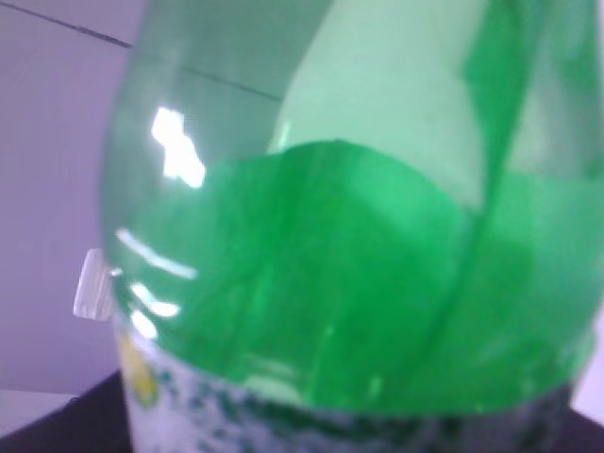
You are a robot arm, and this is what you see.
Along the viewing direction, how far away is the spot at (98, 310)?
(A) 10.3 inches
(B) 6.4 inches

A

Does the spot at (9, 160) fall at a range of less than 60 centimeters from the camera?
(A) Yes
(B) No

A

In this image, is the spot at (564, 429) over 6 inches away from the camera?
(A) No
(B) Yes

A

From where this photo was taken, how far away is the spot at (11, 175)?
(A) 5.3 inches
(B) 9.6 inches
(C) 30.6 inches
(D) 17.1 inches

D

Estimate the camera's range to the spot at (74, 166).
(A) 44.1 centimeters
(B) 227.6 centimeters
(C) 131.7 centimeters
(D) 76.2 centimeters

A

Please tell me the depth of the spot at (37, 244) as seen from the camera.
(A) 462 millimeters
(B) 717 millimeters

A

